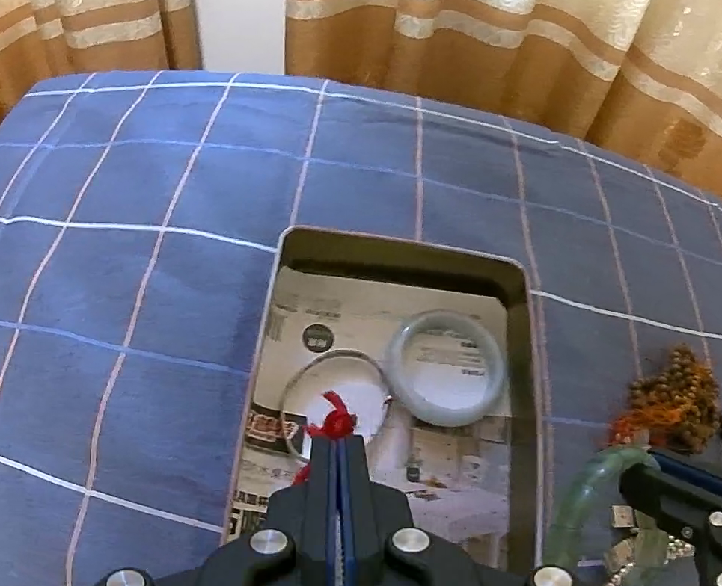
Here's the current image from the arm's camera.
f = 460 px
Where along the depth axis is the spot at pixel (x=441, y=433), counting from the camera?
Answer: approx. 25.5 centimetres
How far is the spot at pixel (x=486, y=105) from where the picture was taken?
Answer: approx. 73.9 centimetres
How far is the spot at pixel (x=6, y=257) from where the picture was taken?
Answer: approx. 27.7 centimetres
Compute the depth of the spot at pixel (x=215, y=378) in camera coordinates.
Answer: approx. 25.3 centimetres
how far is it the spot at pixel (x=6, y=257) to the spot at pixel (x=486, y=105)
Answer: approx. 73.7 centimetres
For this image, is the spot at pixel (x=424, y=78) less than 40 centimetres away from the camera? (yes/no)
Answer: no
